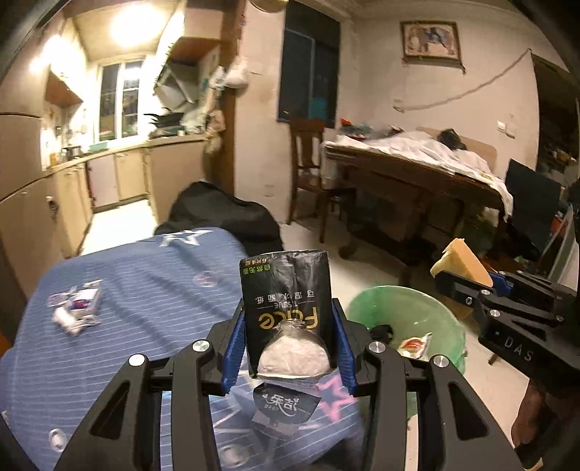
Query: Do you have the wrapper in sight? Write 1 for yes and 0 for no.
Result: 1
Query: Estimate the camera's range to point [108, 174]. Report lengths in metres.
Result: Point [108, 174] sits about 2.07 m away.
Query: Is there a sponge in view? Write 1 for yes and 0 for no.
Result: 1
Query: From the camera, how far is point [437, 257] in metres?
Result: 1.45 m from the camera.
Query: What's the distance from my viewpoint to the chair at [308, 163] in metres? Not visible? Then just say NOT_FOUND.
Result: Approximately 1.80 m.
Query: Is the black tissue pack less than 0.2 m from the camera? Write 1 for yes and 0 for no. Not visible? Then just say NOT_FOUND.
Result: 1.
